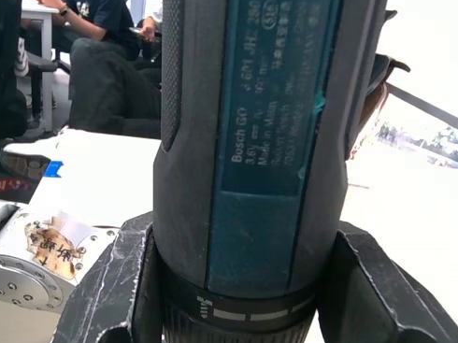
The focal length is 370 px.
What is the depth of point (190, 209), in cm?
6.4
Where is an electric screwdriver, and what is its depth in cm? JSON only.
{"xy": [269, 48], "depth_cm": 5.4}
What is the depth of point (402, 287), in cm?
6.2
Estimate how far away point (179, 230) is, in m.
0.066
